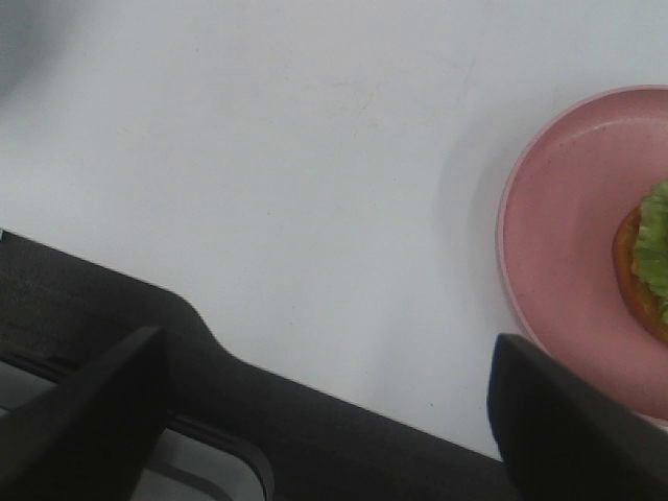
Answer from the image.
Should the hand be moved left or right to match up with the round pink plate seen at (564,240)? That's right.
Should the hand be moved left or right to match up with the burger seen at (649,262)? That's right.
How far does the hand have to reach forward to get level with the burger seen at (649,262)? Something like 15.6 centimetres.
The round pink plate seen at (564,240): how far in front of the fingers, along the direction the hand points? Something like 19.3 centimetres.
